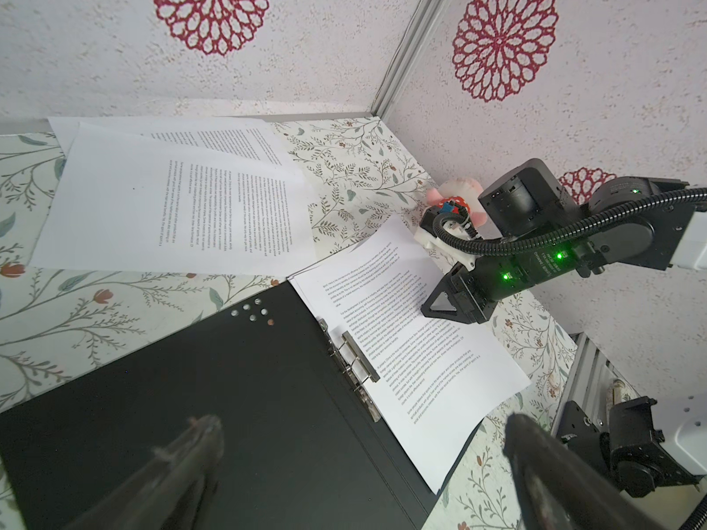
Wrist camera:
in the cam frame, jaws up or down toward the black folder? down
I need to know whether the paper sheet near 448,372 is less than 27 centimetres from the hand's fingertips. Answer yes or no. no
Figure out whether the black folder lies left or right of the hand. left
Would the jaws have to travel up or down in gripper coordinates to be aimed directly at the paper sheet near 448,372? down
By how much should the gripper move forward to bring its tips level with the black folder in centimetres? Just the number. 12.2
